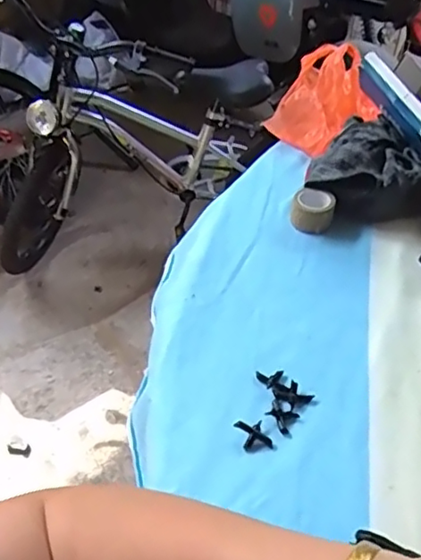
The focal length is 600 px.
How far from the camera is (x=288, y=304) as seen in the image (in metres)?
0.48

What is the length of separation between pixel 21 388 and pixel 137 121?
745mm

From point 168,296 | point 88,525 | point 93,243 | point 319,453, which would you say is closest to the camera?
point 88,525

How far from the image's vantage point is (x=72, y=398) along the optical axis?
4.731 feet

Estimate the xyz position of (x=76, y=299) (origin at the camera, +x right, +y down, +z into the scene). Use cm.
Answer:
(-38.6, 5.7, 170.1)

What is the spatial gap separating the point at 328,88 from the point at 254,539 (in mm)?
526

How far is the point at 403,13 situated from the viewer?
5.872 feet

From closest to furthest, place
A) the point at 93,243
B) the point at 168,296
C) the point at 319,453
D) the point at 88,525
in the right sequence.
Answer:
the point at 88,525, the point at 319,453, the point at 168,296, the point at 93,243

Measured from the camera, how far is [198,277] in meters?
0.50

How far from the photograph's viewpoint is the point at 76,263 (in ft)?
5.92

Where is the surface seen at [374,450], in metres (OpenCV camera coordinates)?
(0.106, 0.110, 0.385)

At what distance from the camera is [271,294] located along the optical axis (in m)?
0.49

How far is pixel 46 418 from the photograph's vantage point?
1.40 meters

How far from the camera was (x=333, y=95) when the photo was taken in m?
0.67

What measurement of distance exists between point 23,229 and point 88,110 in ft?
1.56

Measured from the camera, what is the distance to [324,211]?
53.8 centimetres

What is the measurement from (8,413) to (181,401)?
112.6 cm

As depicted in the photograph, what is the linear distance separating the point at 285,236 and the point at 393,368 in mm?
164

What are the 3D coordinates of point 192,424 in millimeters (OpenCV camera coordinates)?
(-12, 98, 401)

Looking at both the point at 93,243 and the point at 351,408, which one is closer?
the point at 351,408

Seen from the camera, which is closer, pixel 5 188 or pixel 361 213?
pixel 361 213

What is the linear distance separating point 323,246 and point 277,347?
0.440 feet

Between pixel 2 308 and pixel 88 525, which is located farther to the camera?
pixel 2 308
